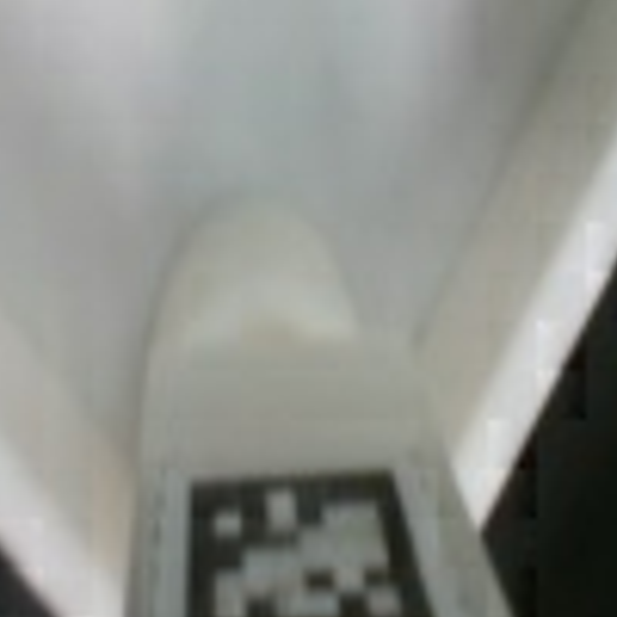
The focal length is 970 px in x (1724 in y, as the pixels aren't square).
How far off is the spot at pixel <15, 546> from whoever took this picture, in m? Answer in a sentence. The spot at pixel <15, 546> lies at roughly 0.134 m from the camera.
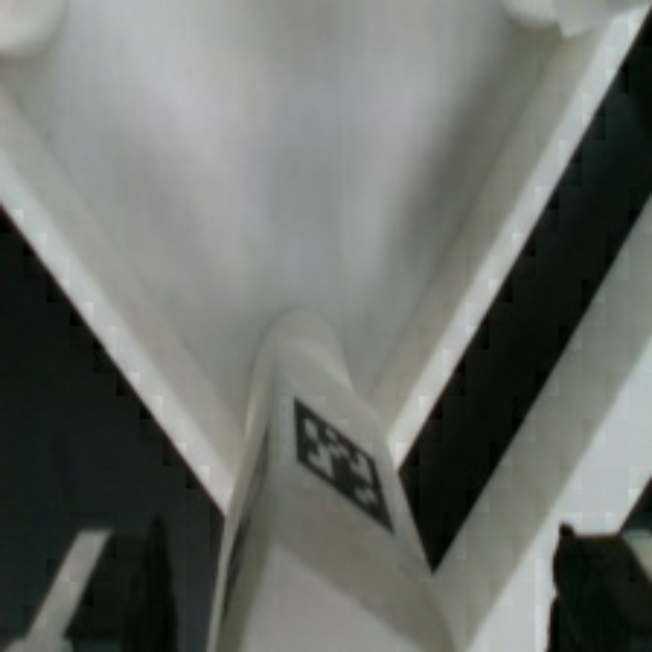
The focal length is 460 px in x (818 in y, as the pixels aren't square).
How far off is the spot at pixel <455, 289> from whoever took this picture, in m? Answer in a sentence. The spot at pixel <455, 289> lies at roughly 0.145 m from the camera.
